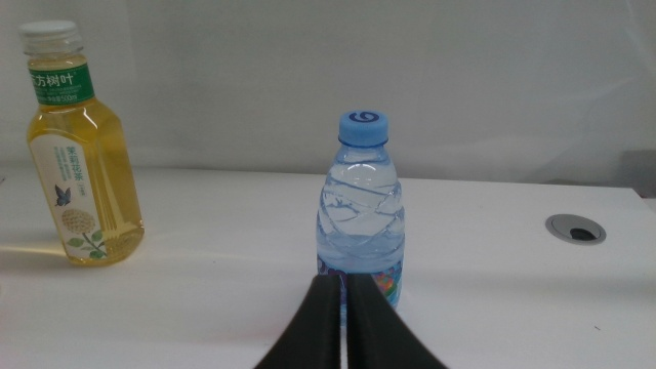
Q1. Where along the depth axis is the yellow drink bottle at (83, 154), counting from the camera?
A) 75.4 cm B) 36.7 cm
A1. B)

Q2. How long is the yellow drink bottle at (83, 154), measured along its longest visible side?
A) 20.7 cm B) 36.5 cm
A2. A)

